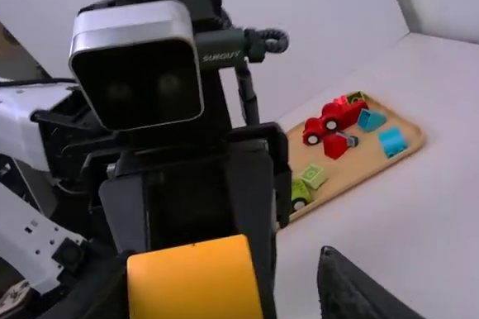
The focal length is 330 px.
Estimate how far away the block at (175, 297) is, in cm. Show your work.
Physical size: about 3.2 cm
Opposite edges: (129, 303), (258, 287)
Size in the image = sqrt((258 - 129)^2 + (303 - 287)^2) = 130 px
Depth = focal length * physical size / size in the image = 330 * 3.2 / 130 = 8.1 cm
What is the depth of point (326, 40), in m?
0.771
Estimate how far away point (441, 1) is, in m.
0.644
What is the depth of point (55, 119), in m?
0.234
